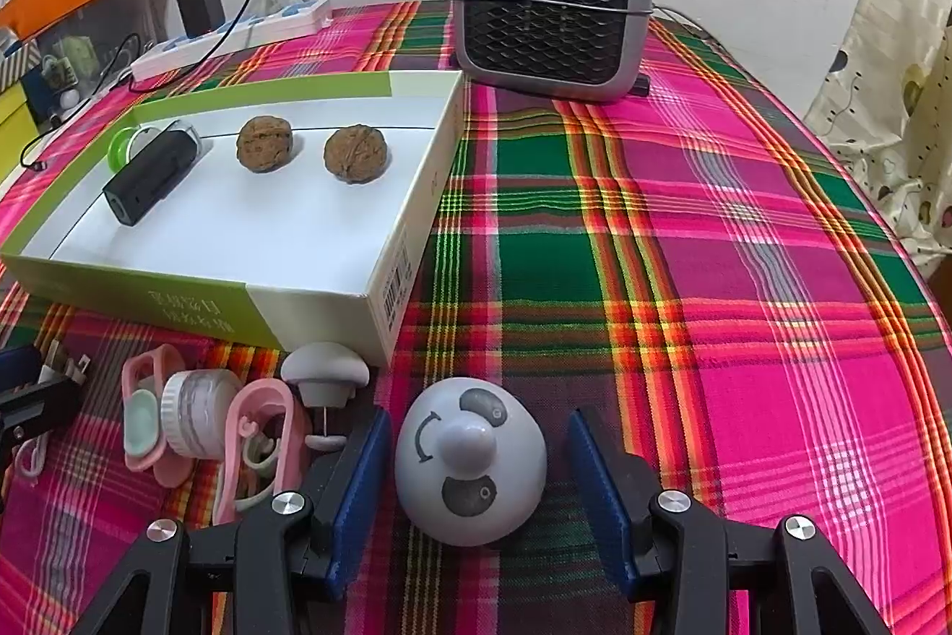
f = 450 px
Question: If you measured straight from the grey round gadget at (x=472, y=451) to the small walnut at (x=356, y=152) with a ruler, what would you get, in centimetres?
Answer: Estimated: 14.2 cm.

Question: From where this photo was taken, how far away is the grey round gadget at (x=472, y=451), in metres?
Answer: Estimated at 0.096 m.

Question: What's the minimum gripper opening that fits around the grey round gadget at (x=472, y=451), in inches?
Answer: Probably around 1.5 in.

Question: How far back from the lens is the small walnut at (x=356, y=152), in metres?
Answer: It's 0.183 m away.

